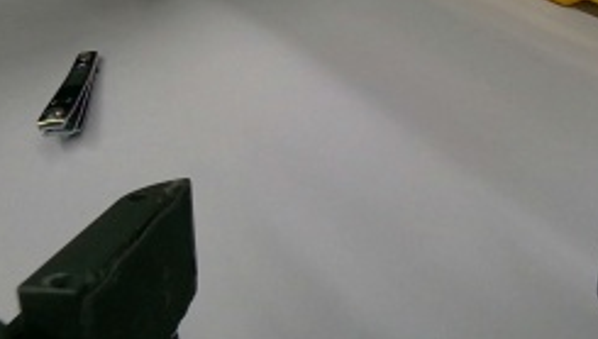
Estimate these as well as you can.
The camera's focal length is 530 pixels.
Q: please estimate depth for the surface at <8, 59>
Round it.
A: 10 inches
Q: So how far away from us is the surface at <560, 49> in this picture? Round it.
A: 9 inches
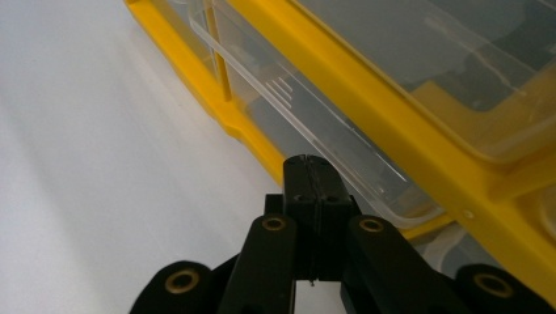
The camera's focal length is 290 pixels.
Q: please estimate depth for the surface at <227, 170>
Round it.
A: 8 inches
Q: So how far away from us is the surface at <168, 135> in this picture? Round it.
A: 8 inches
